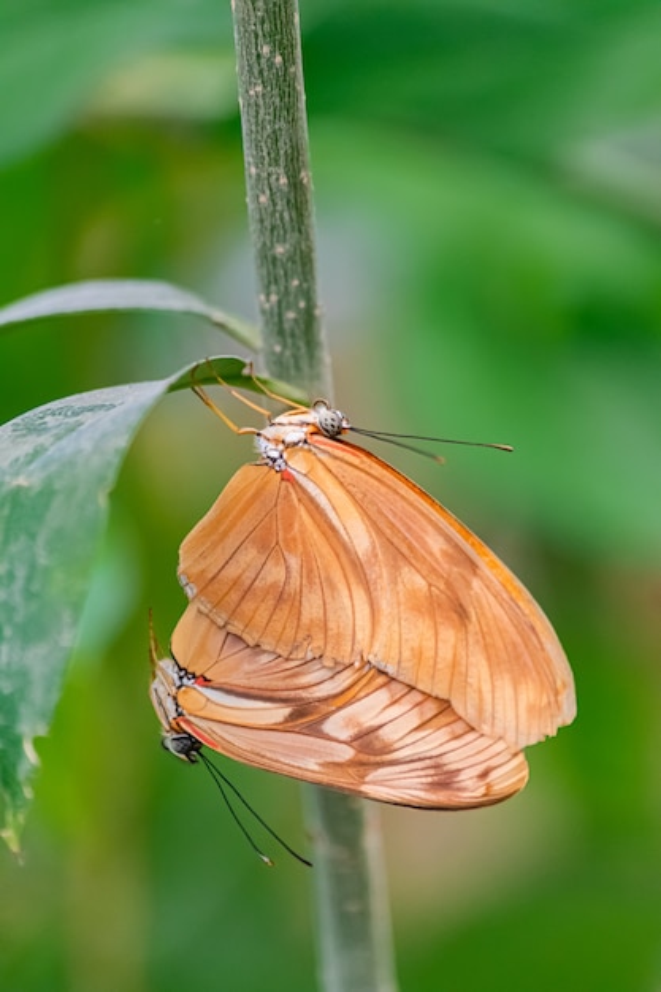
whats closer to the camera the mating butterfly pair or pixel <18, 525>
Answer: Pixel <18, 525>
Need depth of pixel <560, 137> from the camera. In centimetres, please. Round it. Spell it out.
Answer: Thirty centimetres
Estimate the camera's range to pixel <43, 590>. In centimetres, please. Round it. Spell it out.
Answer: Seventeen centimetres
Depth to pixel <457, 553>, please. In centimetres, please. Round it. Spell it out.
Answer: Twenty-one centimetres
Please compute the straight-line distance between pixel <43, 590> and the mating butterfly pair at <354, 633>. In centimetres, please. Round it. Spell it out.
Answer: Five centimetres
